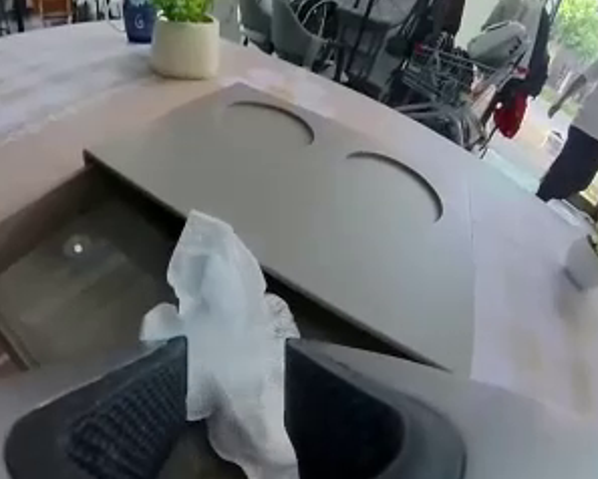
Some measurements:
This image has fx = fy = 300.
The real-world distance between point (482,29) and point (234,31) is approximately 2.5 m.
The distance between the camera and point (103,15) comes out to 3.3 m.
The camera depth at point (234,31) is 2.9 m.
